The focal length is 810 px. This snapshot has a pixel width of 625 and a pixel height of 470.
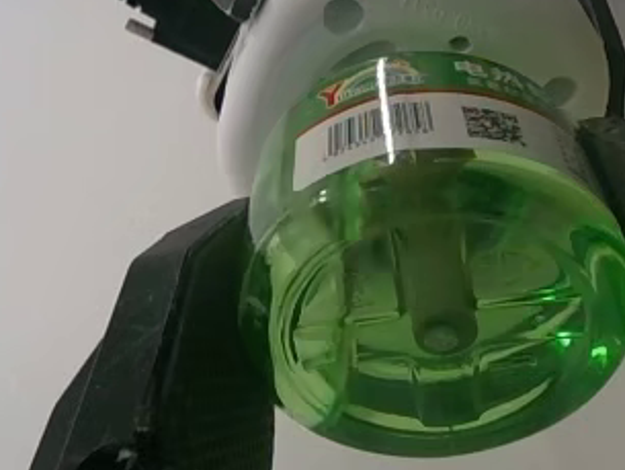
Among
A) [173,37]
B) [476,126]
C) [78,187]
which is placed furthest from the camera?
[78,187]

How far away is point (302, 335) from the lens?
86 mm

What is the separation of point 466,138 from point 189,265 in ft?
0.103

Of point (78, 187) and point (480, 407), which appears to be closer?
point (480, 407)

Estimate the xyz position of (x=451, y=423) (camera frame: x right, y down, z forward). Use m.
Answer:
(0.016, 0.021, 0.093)

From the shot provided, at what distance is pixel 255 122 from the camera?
11.3cm

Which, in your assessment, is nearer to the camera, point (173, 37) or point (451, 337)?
point (451, 337)

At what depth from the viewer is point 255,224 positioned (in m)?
0.088

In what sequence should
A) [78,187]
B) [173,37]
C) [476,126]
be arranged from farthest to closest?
[78,187], [173,37], [476,126]

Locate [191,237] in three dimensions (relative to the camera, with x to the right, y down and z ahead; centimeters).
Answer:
(-1.4, 0.0, 9.4)

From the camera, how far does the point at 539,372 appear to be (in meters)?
0.090

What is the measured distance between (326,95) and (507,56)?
2.9 centimetres

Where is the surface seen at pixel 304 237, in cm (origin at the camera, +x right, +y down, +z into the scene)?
(-0.1, 0.0, 8.1)

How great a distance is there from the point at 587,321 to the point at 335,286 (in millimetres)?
27

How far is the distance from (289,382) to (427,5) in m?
0.051

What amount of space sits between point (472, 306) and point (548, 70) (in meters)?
0.045

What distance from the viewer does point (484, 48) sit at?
0.108 meters

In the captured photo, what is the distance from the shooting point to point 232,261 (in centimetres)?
9.5

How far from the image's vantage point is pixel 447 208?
0.261ft

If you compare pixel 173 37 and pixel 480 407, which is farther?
pixel 173 37

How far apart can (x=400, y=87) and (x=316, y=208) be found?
19 millimetres

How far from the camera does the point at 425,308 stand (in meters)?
0.085

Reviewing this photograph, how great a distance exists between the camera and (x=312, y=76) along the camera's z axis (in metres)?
0.109
